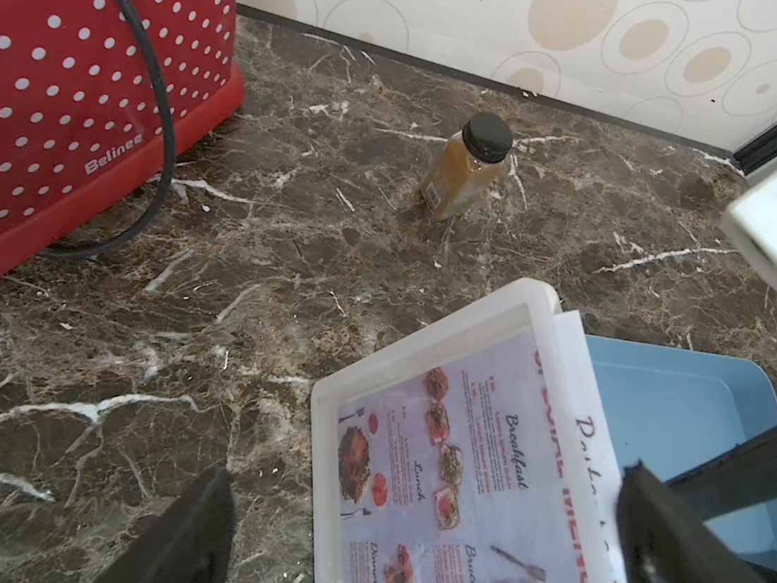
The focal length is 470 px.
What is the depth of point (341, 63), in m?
0.518
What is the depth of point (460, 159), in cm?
41.1
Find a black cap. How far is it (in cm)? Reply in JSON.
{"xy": [487, 135], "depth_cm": 39.7}
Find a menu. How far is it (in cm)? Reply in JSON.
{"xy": [459, 529], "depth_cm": 21.6}
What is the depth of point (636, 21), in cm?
58.4
